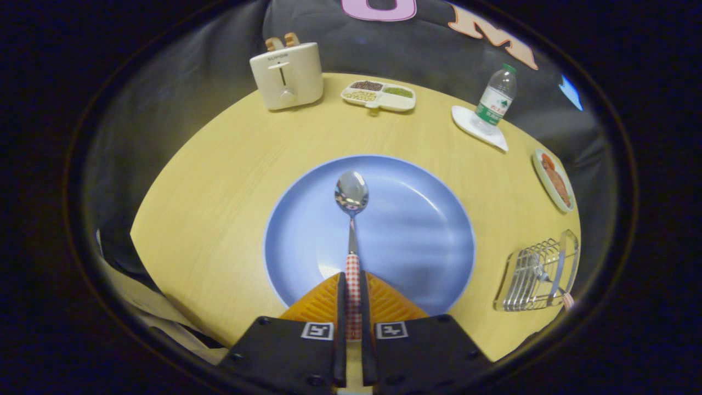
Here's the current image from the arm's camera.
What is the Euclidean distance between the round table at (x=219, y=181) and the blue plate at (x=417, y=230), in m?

0.301

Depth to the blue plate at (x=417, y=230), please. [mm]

183

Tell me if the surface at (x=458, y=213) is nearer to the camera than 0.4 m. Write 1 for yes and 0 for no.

1

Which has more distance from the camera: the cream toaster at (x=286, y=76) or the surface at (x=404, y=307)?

cream toaster at (x=286, y=76)

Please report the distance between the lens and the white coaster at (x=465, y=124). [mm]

303

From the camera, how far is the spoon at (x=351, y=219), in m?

0.187

